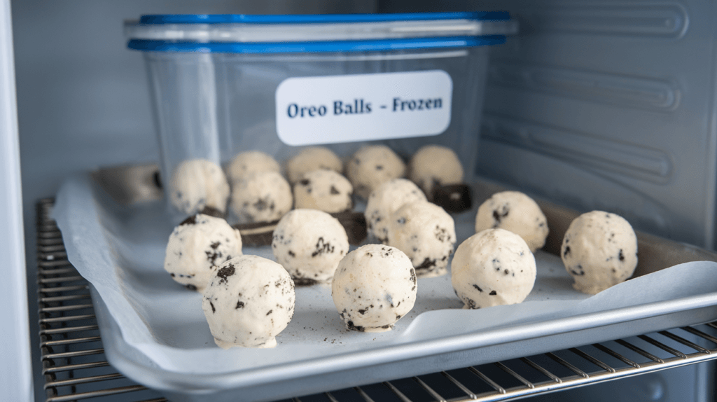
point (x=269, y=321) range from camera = 16 inches
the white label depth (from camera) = 20 inches
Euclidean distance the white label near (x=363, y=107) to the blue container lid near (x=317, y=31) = 2 inches
